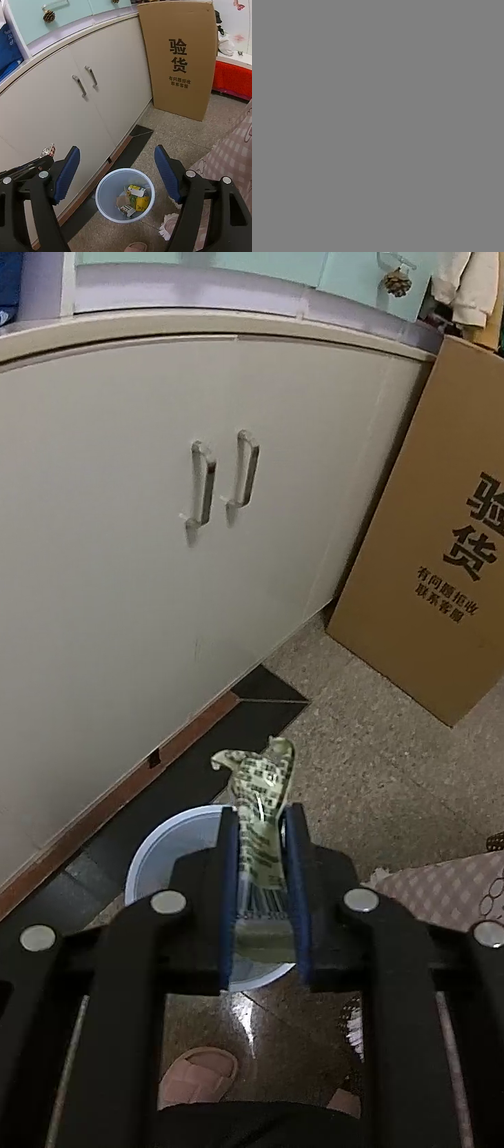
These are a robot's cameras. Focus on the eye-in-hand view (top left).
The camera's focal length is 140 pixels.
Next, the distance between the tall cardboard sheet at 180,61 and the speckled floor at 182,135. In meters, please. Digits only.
0.496

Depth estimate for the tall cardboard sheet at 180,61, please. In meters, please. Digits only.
0.683

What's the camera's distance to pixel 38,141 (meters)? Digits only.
0.406

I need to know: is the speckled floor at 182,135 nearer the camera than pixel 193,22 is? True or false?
False

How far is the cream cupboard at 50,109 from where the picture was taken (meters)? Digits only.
0.416

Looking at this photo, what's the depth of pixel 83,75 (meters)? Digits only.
0.483

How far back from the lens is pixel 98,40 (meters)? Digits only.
0.472

